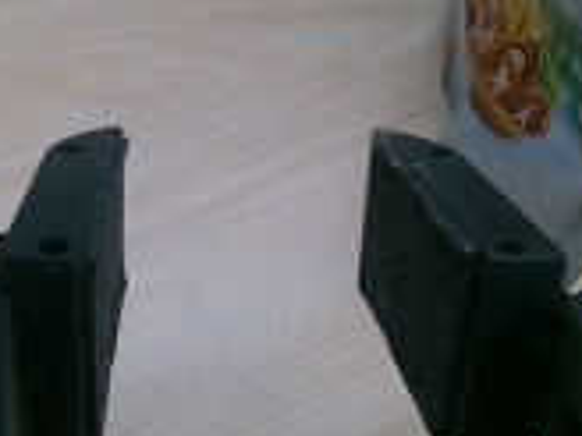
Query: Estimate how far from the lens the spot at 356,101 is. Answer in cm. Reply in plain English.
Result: The spot at 356,101 sits about 21.2 cm away.
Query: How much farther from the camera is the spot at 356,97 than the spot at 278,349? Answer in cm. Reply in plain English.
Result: Around 5.0 cm, I think.
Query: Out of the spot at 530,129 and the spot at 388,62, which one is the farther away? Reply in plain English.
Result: I think the spot at 388,62.
